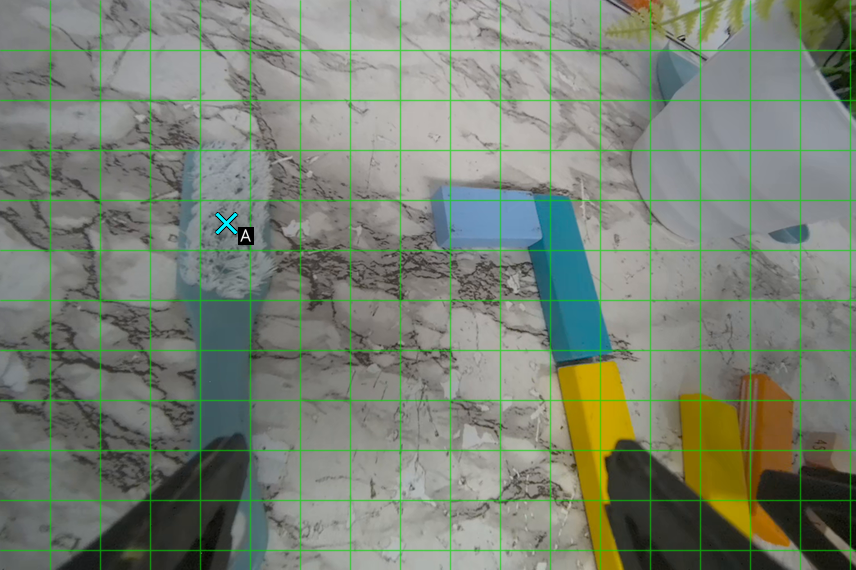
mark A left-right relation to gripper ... Left
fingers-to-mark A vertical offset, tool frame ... Up: 23mm
